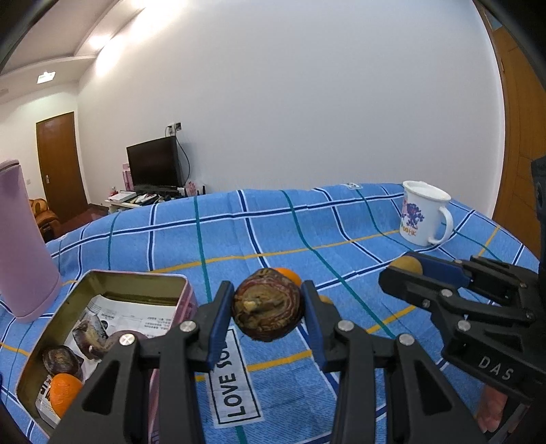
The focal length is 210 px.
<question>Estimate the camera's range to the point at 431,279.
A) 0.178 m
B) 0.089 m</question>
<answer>B</answer>
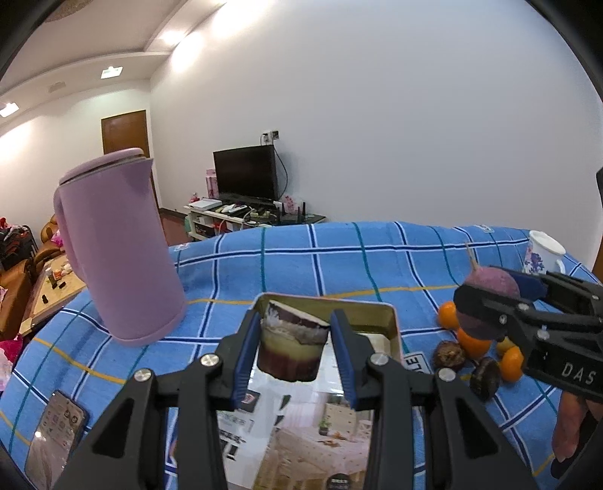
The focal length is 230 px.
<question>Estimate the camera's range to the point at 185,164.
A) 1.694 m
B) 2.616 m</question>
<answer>B</answer>
